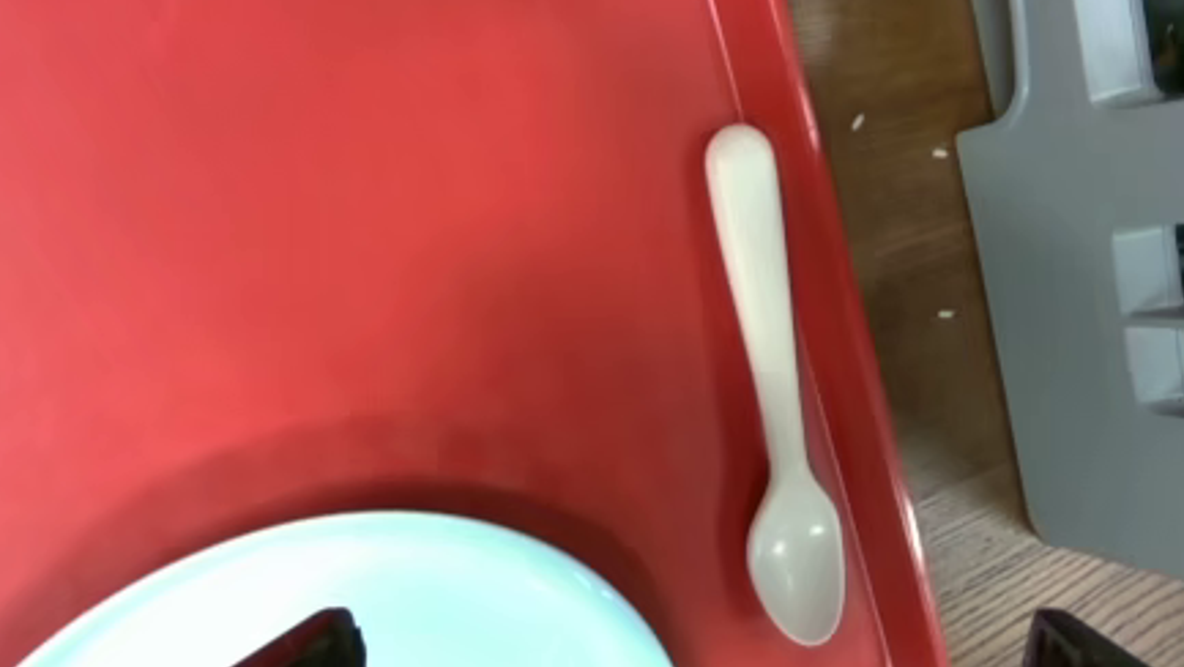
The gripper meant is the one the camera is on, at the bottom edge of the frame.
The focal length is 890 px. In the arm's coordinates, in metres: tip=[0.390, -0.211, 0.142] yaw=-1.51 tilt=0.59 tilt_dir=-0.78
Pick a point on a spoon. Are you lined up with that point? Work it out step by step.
Spoon: at (794, 531)
Where the gripper would land: (440, 428)
Gap right in the image ≈ 0.104 m
Gap up in the image ≈ -0.037 m
Image right, in the arm's axes = (cos(yaw), sin(yaw)) = (cos(-1.51), sin(-1.51)) = (0.061, -0.998)
Image up, in the arm's axes = (-sin(yaw), cos(yaw)) = (0.998, 0.061)
Move = gap right × image right + gap up × image up = 0.104 × (0.061, -0.998) + (-0.037) × (0.998, 0.061) = (-0.031, -0.106) m
Target = tip + move = (0.390, -0.211) + (-0.031, -0.106) = (0.359, -0.317) m
Length of the move = √((-0.031)² + (-0.106)²) = 0.110 m
Lined up (within 0.02 m)? 0.110 ≥ 0.02, so no
